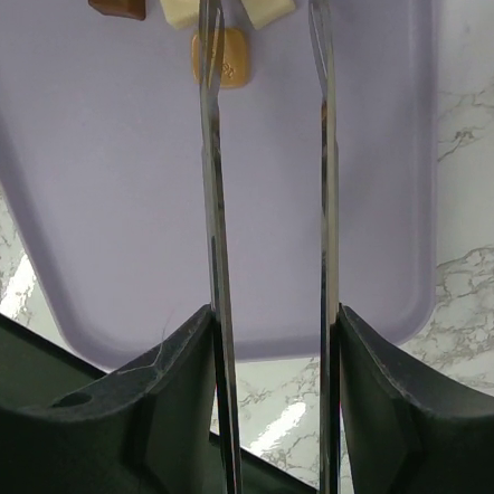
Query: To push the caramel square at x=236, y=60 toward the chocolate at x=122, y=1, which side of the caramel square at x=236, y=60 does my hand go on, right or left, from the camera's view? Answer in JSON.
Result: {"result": "right"}
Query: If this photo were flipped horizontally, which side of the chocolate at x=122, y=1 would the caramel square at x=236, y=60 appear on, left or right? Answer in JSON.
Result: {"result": "left"}
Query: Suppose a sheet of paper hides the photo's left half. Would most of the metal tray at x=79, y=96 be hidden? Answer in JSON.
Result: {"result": "yes"}
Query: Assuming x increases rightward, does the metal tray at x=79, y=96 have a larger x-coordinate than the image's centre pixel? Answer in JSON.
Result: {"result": "no"}
